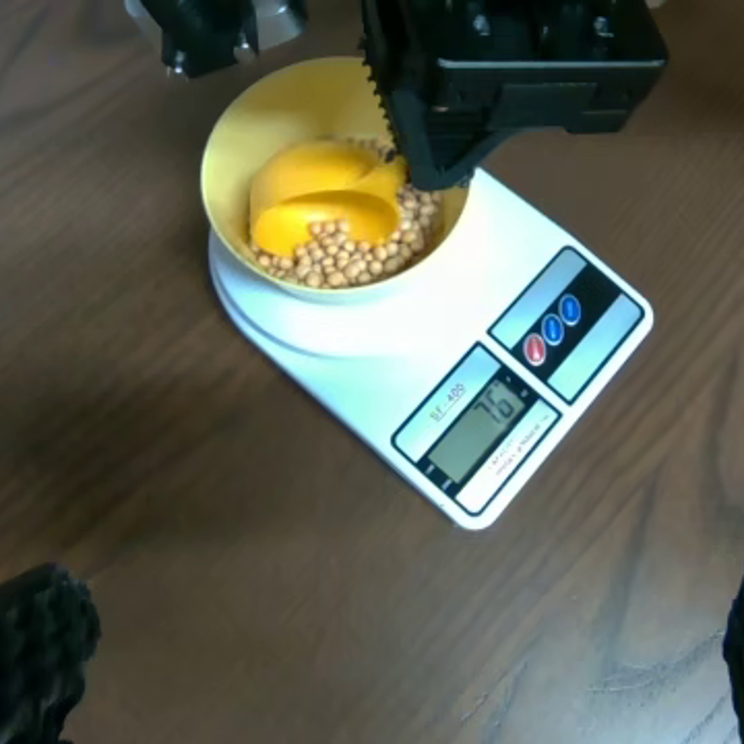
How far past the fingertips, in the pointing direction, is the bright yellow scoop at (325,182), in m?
That'd be 0.22 m.
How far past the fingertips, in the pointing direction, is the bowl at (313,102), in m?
That'd be 0.27 m.
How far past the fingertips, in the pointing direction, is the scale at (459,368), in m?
That'd be 0.23 m.
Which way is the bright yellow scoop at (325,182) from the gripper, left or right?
Confirmed: left.
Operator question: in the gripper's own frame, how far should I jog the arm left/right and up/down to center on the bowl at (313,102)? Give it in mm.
It's 50 mm left and 48 mm up in the gripper's frame.
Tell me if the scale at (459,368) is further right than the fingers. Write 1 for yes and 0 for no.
1
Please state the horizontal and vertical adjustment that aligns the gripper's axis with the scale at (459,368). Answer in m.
Move 0.02 m right and 0.07 m down.
